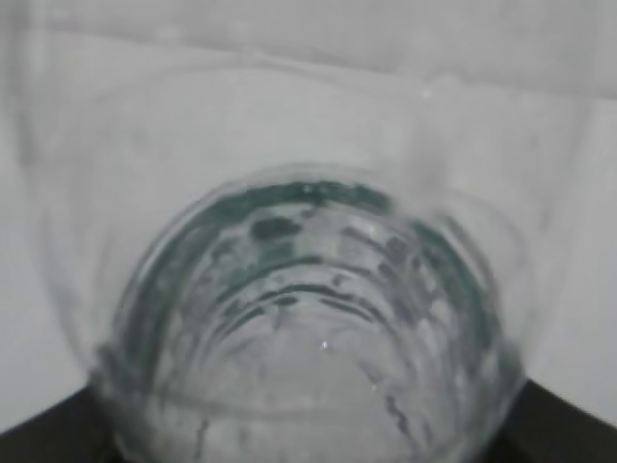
1. Estimate depth: the point at (585, 19). I need it in centimeters.
36.8
2. Estimate depth: the point at (43, 294). I need it in centimeters.
25.7
3. Estimate depth: the point at (587, 20). I need it in centimeters.
36.8
4. Estimate depth: the point at (22, 321). I need it in centimeters.
24.4
